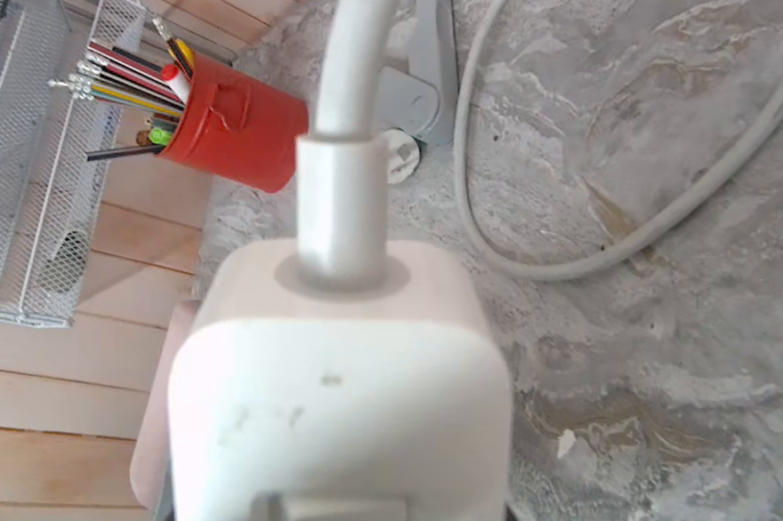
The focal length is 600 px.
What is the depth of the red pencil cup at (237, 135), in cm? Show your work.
Real span ≈ 8.5 cm
Opposite edges: (222, 176), (258, 80)
Span in pixels = sqrt((258 - 222)^2 + (176 - 80)^2) = 103 px
Distance from the camera = focal length * real span / span in pixels = 600 * 8.5 / 103 = 49.5 cm
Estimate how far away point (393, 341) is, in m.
0.07
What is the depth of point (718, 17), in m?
0.26
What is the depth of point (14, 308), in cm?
57.8
